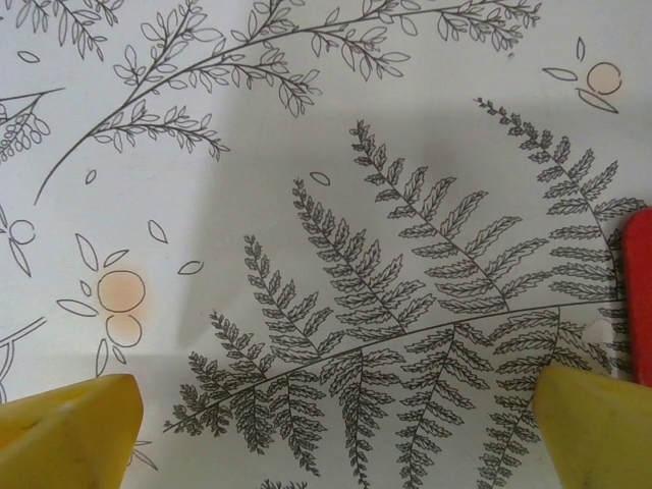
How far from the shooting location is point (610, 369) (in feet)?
0.303

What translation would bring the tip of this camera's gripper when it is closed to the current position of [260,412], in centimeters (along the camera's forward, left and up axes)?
(0.6, 1.9, -0.8)

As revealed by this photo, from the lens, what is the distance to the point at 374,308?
0.314 feet

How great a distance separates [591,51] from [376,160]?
54mm

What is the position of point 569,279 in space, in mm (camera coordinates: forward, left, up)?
(92, -56, -8)

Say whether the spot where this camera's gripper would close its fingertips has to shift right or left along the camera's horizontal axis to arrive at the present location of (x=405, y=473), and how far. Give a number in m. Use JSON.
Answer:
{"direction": "right", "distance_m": 0.017}

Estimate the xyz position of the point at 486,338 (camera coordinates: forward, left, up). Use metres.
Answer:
(0.094, -0.037, -0.022)

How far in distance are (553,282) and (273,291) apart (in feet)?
0.218

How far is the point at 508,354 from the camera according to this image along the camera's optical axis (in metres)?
0.094

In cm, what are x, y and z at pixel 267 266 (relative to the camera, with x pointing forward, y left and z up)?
(9.7, 1.5, -0.5)

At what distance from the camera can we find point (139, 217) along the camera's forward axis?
99 mm

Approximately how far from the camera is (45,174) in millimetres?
100

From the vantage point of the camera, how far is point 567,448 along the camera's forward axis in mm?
82

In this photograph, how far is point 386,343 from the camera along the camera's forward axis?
3.78 inches

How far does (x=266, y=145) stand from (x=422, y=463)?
87mm

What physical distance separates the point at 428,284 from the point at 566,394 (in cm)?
3.6

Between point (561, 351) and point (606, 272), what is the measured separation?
0.83 inches

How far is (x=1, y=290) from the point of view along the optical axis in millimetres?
103

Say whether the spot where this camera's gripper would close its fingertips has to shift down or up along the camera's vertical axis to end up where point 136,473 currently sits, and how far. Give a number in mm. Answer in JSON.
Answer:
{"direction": "down", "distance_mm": 25}

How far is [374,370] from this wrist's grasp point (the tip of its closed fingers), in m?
0.010

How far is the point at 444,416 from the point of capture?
0.096 metres

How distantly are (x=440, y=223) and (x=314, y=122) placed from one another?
38 mm
